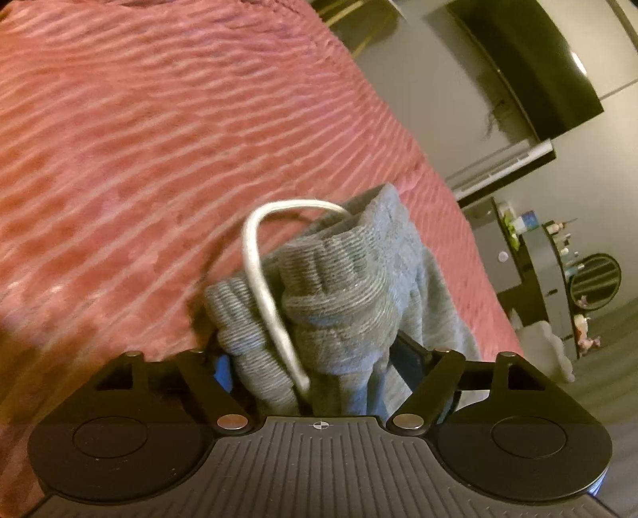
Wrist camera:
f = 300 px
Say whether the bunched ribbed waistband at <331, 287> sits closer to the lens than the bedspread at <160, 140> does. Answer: yes
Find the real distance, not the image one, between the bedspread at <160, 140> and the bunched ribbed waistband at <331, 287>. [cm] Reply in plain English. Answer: Roughly 11.4 centimetres in a straight line.
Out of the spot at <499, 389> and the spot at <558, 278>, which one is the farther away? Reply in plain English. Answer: I think the spot at <558, 278>.
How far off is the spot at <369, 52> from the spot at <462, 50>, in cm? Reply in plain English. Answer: 62.8 centimetres
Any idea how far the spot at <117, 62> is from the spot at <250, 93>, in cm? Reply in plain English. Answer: They're about 10.2 centimetres apart.
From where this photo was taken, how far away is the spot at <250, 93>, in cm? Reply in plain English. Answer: It's about 19.0 centimetres away.
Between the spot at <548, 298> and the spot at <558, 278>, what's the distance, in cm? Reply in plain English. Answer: 14.6 centimetres or so.
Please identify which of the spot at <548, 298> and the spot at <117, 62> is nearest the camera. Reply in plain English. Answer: I'd say the spot at <117, 62>.
